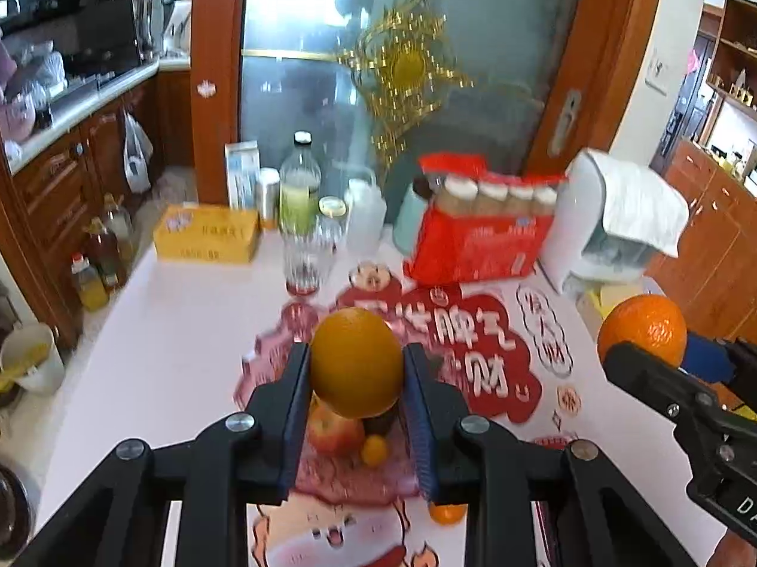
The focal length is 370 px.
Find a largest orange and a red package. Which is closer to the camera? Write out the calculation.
Largest orange: at (354, 351), depth: about 11.1 cm
Red package: at (471, 248), depth: about 60.7 cm
Depths: 11.1 < 60.7
Answer: largest orange
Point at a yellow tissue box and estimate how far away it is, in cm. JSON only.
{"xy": [192, 232], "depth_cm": 59.9}
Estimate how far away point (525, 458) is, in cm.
7.3
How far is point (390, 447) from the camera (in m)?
0.403
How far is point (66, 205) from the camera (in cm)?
113.7
